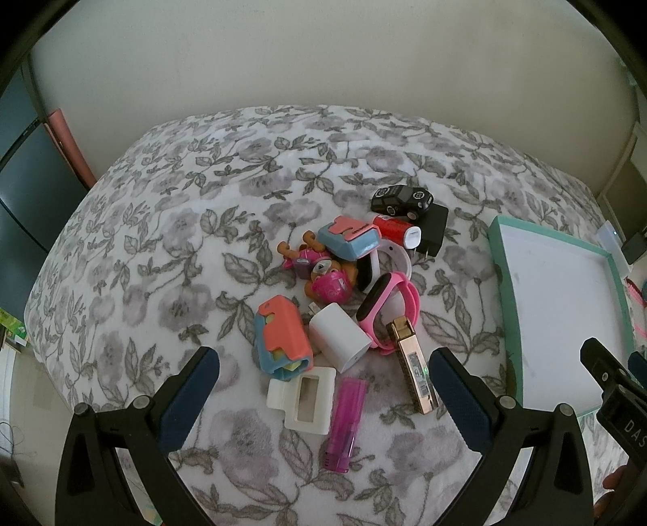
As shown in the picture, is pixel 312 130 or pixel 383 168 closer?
pixel 383 168

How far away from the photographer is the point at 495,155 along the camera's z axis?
0.340 m

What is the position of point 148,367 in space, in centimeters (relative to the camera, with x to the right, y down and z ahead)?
(-18.6, 9.5, 20.6)

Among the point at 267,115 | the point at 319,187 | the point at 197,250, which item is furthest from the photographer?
the point at 267,115

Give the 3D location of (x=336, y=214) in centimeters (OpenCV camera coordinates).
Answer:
(1.6, -7.5, 28.3)

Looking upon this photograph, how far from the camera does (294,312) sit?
20.0 centimetres

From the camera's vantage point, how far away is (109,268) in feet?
0.906

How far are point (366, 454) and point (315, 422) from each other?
0.058 meters

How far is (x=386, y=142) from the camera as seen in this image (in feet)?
1.159

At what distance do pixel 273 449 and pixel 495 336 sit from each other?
0.230 meters

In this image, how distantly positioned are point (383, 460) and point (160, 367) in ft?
0.751

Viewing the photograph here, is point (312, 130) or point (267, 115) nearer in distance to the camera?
point (312, 130)

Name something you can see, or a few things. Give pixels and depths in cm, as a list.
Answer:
- bedspread (170, 243): 28.4 cm

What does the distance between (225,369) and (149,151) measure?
586 mm

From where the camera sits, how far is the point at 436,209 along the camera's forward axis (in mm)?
241

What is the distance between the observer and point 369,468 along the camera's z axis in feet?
0.512

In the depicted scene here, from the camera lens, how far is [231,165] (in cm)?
35.7

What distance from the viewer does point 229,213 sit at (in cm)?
29.7
